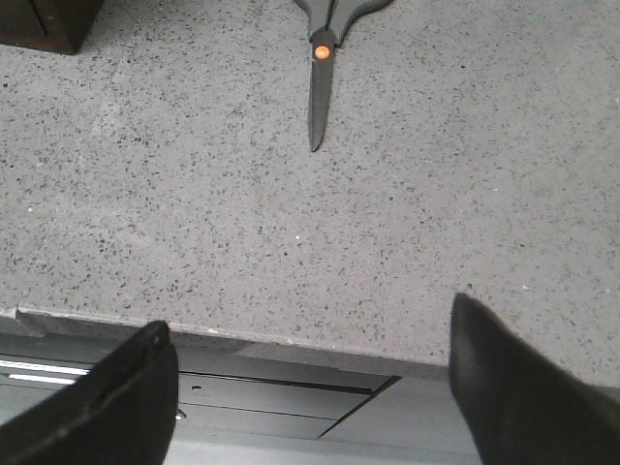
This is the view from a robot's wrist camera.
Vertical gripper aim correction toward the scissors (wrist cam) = up
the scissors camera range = 35.2 cm
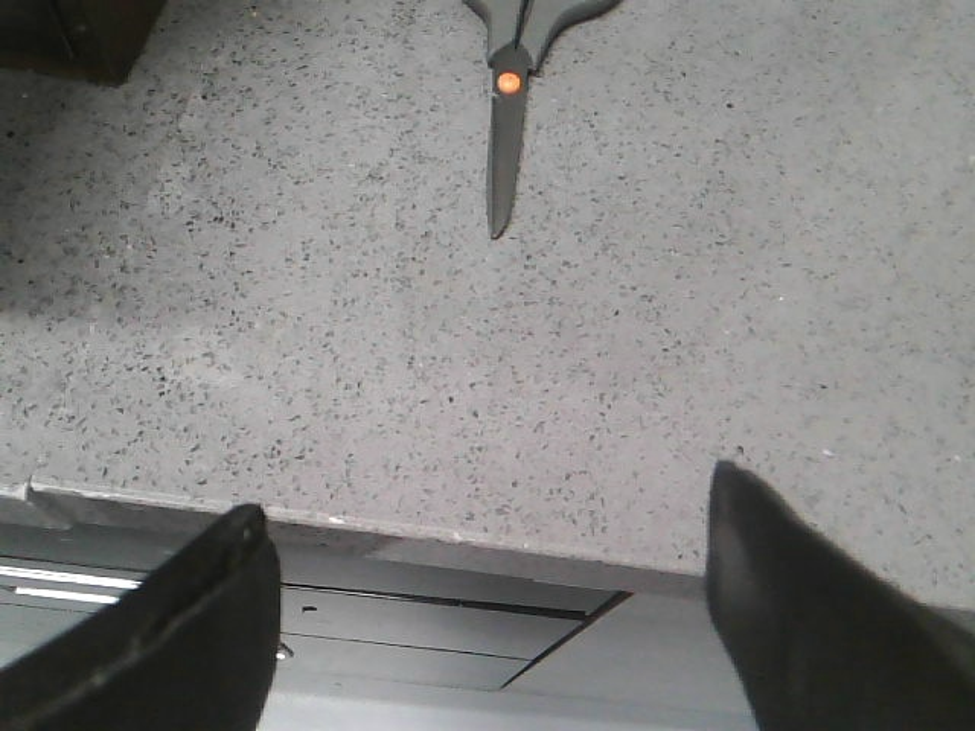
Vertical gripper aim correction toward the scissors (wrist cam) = up
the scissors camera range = 35.1 cm
